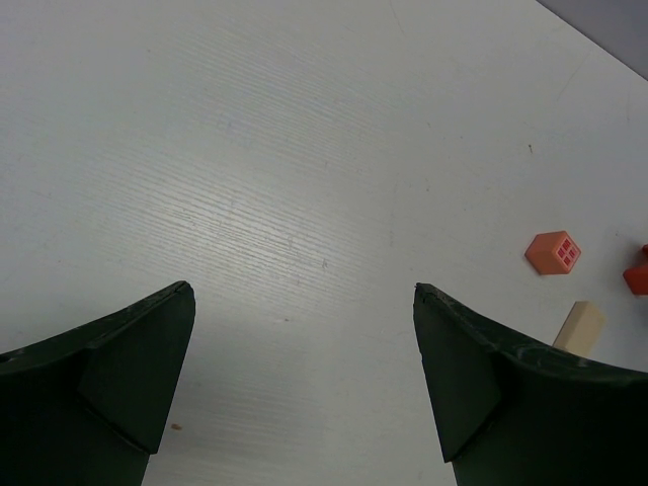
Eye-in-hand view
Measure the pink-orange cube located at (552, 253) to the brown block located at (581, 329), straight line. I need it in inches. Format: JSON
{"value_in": 4}
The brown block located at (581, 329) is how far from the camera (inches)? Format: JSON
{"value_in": 15}
